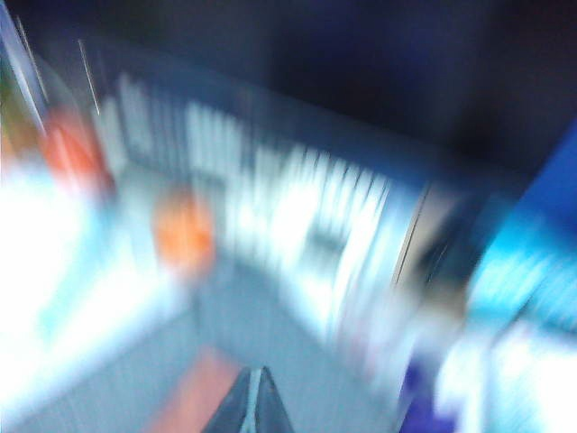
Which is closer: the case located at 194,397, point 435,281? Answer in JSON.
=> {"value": "case located at 194,397"}
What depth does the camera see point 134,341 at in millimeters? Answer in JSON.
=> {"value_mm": 457}
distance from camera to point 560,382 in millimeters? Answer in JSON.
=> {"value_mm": 420}
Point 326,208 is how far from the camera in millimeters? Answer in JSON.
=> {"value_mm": 578}
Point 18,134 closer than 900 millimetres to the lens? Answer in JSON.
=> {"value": true}
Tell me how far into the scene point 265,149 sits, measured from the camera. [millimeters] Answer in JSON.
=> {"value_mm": 632}
